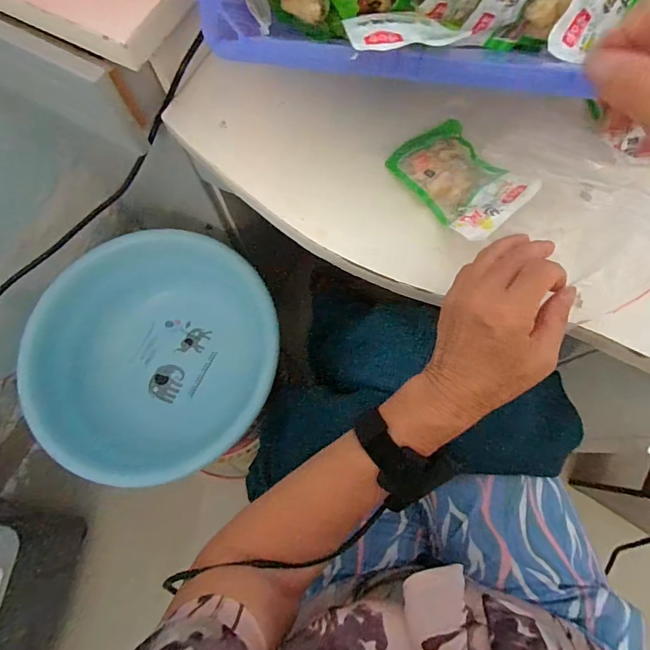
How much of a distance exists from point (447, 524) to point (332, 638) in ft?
0.614

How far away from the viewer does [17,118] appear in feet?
1.909

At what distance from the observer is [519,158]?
1.245 feet

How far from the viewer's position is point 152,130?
1.495ft

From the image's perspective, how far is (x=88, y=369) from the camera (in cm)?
68.2

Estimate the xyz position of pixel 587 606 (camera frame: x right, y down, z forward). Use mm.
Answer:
(235, 251, 396)

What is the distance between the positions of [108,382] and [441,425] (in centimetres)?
57.6

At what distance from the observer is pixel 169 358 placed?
2.435 feet

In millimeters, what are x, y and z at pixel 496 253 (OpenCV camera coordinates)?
(132, -56, 328)

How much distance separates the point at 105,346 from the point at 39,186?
10.60 inches

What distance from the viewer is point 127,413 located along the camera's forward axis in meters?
0.686

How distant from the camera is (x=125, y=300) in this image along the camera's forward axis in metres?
0.734

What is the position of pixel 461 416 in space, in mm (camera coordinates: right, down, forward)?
(98, 65, 313)

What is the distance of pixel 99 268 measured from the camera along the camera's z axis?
2.308ft

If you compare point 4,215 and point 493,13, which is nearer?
point 493,13

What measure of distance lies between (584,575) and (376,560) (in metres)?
0.193

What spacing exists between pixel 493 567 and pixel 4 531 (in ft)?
2.287

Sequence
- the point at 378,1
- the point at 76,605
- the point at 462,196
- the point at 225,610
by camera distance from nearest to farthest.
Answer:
1. the point at 225,610
2. the point at 378,1
3. the point at 462,196
4. the point at 76,605

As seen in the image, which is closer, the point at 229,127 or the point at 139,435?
the point at 229,127

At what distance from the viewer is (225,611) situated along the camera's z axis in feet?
0.905

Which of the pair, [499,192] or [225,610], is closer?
[225,610]

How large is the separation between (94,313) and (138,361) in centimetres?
10.4

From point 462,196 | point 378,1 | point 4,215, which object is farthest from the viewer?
point 4,215
